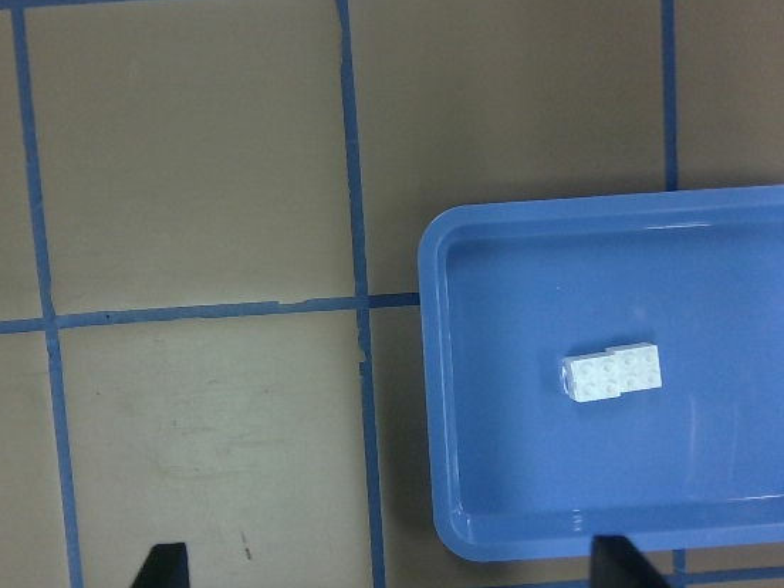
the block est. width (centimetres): 4
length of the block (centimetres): 7
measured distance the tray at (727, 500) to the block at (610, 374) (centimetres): 15
